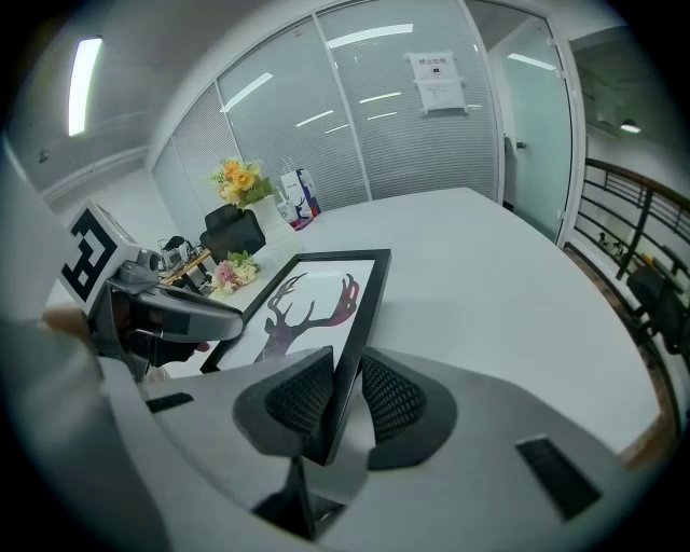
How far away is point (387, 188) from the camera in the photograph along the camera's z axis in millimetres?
1240

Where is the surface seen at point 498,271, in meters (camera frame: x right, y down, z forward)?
(0.275, 0.001, 0.235)

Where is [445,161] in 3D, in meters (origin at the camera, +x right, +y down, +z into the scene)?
(0.750, -0.844, 1.004)

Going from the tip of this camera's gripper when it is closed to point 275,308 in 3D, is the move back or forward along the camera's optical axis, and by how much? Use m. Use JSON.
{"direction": "forward", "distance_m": 0.051}

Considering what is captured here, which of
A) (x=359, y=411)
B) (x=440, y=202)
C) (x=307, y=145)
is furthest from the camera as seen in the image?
(x=307, y=145)

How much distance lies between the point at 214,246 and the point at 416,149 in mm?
1782

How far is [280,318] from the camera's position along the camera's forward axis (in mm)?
149

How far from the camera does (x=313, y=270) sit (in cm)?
19.0

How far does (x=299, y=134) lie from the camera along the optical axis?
1090 mm

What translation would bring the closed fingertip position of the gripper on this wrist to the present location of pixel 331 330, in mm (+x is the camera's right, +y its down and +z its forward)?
(-7, -3, 23)

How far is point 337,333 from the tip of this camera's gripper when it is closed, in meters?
0.020

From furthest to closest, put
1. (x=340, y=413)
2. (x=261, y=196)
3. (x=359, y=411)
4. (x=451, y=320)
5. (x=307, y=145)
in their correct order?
(x=307, y=145), (x=261, y=196), (x=451, y=320), (x=359, y=411), (x=340, y=413)

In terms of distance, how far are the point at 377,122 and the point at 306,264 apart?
1347 millimetres

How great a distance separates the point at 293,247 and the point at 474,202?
67.9 cm

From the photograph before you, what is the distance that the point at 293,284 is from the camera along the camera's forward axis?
0.588 ft

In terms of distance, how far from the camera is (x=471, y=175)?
1.006m

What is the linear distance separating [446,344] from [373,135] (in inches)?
54.98

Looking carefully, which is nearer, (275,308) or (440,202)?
(275,308)

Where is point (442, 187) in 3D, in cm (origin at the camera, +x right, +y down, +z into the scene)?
(76.4, -67.8, 113.0)

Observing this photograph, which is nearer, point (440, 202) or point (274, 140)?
point (440, 202)

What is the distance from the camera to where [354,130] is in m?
1.012

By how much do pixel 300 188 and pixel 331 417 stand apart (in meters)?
0.923

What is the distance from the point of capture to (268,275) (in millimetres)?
463

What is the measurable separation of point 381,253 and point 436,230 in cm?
33.2

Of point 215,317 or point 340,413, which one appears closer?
point 340,413

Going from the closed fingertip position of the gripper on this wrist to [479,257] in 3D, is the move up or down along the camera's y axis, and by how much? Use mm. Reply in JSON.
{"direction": "up", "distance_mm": 80}

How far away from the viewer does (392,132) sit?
0.970 metres
